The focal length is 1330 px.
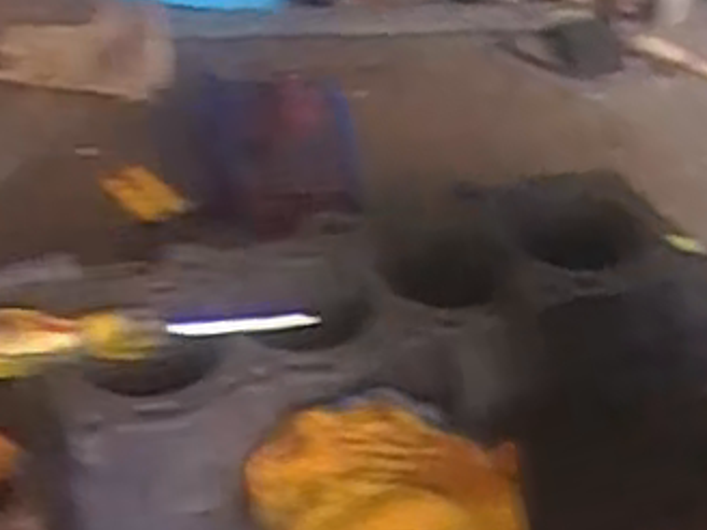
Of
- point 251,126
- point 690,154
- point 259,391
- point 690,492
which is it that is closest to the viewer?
point 259,391

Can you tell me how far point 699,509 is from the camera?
2.911 feet

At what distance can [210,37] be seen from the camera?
160.1 cm

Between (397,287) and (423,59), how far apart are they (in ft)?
2.774

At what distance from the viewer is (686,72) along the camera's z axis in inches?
58.53

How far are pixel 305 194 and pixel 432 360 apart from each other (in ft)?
1.153

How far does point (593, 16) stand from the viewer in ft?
5.216

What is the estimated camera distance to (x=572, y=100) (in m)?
1.373

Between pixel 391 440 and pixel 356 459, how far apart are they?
23mm

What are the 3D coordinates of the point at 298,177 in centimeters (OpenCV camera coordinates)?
(-4.3, -6.9, 108.6)

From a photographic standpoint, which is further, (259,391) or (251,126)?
(251,126)

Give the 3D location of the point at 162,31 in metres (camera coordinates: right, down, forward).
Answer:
(-0.211, -0.260, 1.533)

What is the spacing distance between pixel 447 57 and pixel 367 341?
881 mm

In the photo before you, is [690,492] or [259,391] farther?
[690,492]

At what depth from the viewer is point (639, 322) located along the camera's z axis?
0.817 metres

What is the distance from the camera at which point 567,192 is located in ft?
2.916

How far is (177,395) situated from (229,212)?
0.417 m

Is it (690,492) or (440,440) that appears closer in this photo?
(440,440)

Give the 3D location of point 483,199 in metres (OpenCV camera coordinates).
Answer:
(0.087, -0.043, 0.877)

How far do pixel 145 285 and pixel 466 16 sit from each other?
2.856ft

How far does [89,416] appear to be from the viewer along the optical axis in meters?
0.715

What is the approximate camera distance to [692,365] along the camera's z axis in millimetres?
869

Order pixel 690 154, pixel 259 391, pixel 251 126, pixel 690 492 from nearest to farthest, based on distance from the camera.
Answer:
1. pixel 259 391
2. pixel 690 492
3. pixel 251 126
4. pixel 690 154
